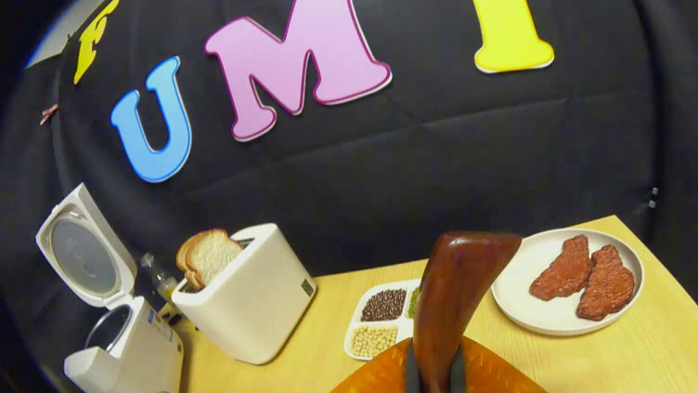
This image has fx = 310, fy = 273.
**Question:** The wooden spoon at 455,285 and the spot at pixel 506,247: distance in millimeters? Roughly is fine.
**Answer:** 21 mm

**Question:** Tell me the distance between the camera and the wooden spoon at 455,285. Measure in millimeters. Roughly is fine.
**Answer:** 84 mm

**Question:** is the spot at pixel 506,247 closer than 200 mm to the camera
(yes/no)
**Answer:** Yes

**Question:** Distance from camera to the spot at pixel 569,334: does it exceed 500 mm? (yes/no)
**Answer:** No

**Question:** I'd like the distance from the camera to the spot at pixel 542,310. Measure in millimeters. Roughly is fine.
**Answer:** 267 mm

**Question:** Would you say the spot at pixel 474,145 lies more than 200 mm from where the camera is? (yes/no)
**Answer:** Yes

